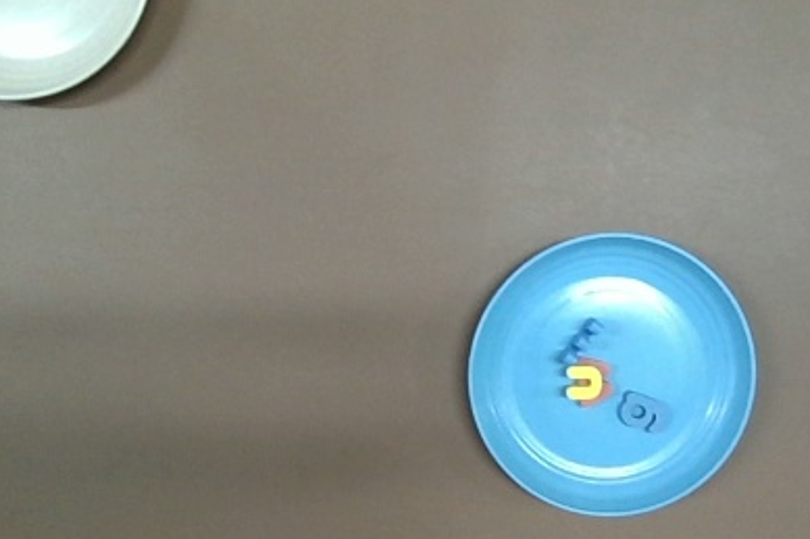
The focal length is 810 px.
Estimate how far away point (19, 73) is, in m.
0.518
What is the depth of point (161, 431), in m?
0.574
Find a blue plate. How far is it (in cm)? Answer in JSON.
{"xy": [613, 346], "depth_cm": 56.8}
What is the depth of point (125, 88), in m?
0.536
